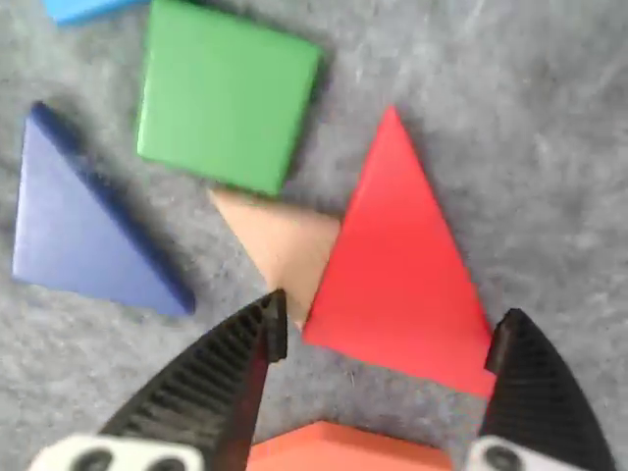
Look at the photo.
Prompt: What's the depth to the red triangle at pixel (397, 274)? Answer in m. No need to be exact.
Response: 0.11 meters

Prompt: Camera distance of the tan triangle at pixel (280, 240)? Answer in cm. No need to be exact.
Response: 12 centimeters

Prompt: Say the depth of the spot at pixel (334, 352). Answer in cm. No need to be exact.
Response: 14 centimeters

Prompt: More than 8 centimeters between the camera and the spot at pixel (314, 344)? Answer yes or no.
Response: Yes

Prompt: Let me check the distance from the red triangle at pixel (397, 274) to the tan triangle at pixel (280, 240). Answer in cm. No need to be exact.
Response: 3 centimeters

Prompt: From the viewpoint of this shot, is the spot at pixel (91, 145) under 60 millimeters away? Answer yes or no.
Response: No

